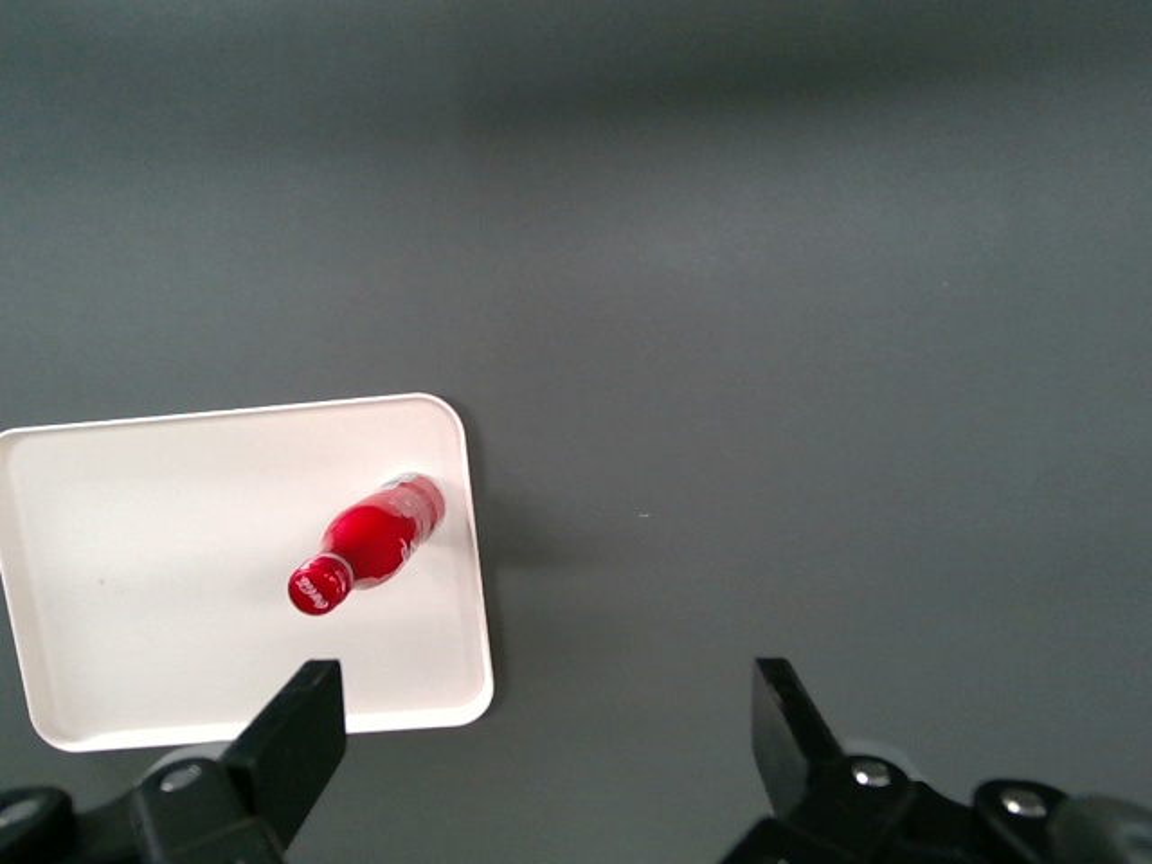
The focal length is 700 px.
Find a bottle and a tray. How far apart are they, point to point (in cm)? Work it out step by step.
Bottle: at (369, 540), depth ≈ 40.9 cm
Tray: at (157, 531), depth ≈ 54.6 cm
Gap in the image plane ≈ 21.2 cm
Depth gap = 54.6 − 40.9 = 13.7 cm
Distance = √(gap in the image plane² + depth gap²) = √(21.2² + 13.7²) = 25.2 cm
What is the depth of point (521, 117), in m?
0.50
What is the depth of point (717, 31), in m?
0.49
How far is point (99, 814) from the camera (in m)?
0.10
